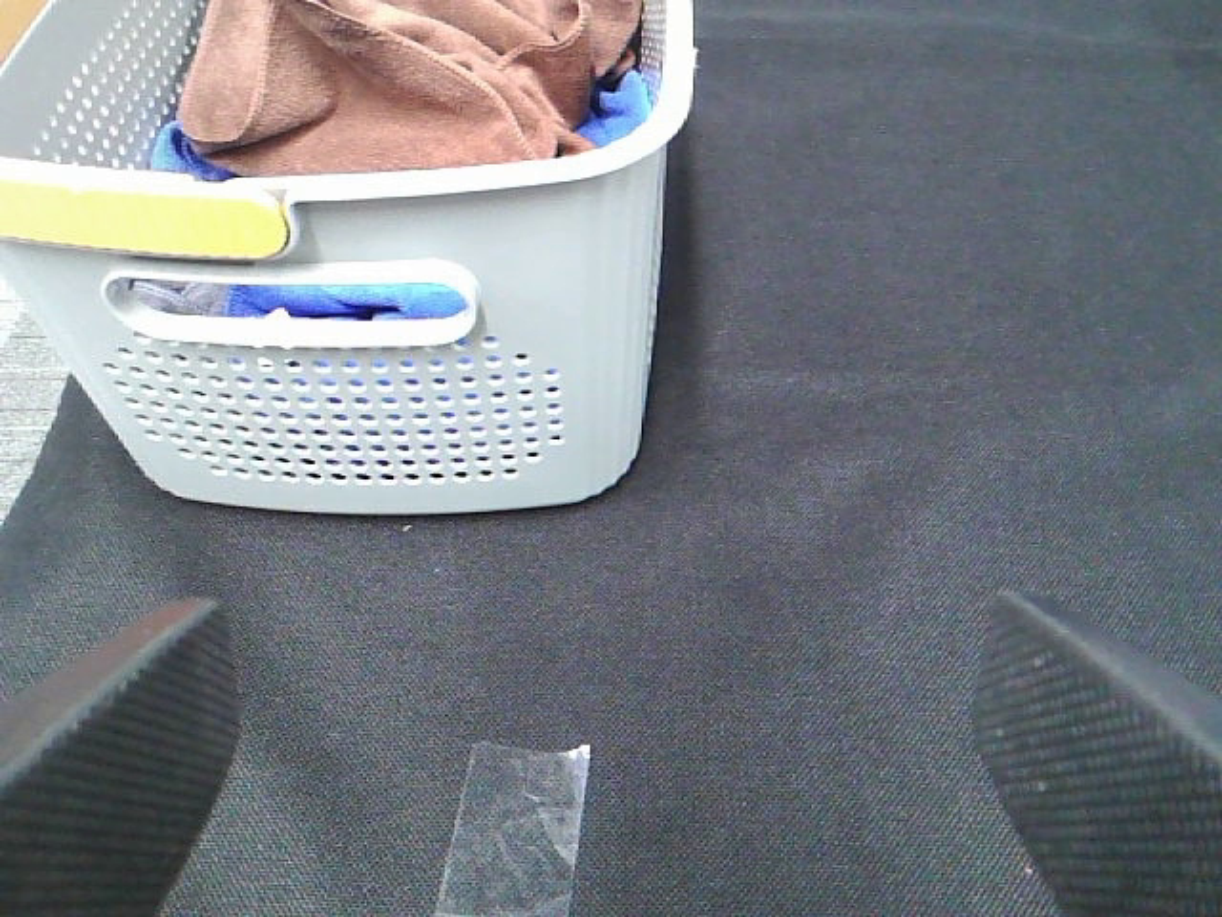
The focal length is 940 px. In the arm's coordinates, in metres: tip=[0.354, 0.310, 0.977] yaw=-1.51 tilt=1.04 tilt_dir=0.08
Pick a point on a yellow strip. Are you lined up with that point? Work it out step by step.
Yellow strip: at (144, 214)
Where the gripper would land if lowered straight down: below the picture
Offset right in the picture ≈ -0.136 m
Offset up in the picture ≈ 0.171 m
Picture right, in the arm's axes = (cos(yaw), sin(yaw)) = (cos(-1.51), sin(-1.51)) = (0.061, -0.998)
Picture up, in the arm's axes = (-sin(yaw), cos(yaw)) = (0.998, 0.061)
Move = offset right * picture right + offset up * picture up = -0.136 * (0.061, -0.998) + 0.171 * (0.998, 0.061) = (0.162, 0.146) m
Goal = tip + move = (0.354, 0.310) + (0.162, 0.146) = (0.516, 0.456) m
Distance to move = sqrt(0.162^2 + 0.146^2) = 0.218 m
Lined up (within 0.02 m)? 0.218 >= 0.02, so no
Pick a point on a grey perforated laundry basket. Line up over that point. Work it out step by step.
Grey perforated laundry basket: at (384, 402)
Where the gripper would land if lowered straight down: below the picture
Offset right in the picture ≈ -0.085 m
Offset up in the picture ≈ 0.177 m
Picture right, in the arm's axes = (cos(yaw), sin(yaw)) = (cos(-1.51), sin(-1.51)) = (0.061, -0.998)
Picture up, in the arm's axes = (-sin(yaw), cos(yaw)) = (0.998, 0.061)
Move = offset right * picture right + offset up * picture up = -0.085 * (0.061, -0.998) + 0.177 * (0.998, 0.061) = (0.171, 0.096) m
Goal = tip + move = (0.354, 0.310) + (0.171, 0.096) = (0.525, 0.406) m
Distance to move = sqrt(0.171^2 + 0.096^2) = 0.196 m
Lined up already (within 0.02 m)? 0.196 >= 0.02, so no
